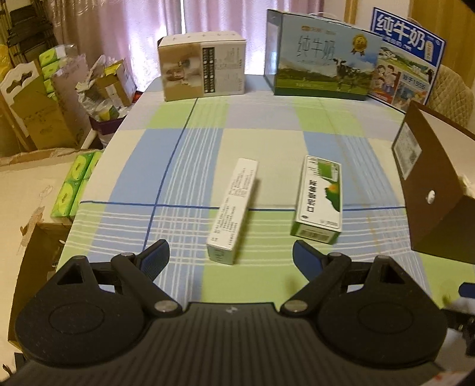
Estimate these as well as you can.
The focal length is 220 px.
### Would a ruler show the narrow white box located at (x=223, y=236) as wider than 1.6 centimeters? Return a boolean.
true

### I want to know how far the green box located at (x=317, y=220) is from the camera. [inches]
9.1

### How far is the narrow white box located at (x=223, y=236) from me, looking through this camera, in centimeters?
20.9

